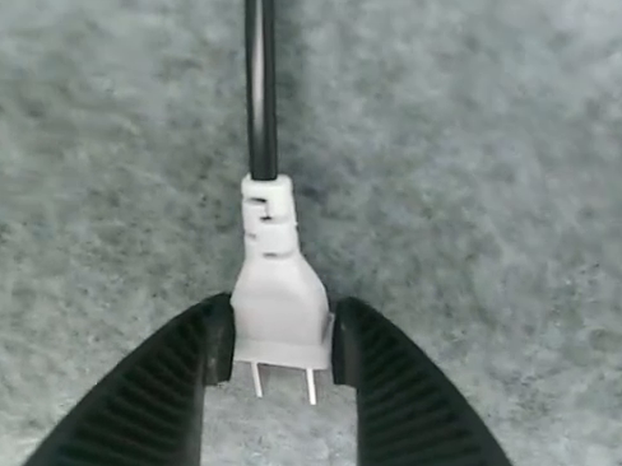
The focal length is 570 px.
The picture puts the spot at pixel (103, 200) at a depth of 11.9cm.
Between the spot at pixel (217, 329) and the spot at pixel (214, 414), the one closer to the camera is the spot at pixel (217, 329).
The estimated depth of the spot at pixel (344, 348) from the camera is 11.1cm.
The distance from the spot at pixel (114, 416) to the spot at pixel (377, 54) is 7.4cm.
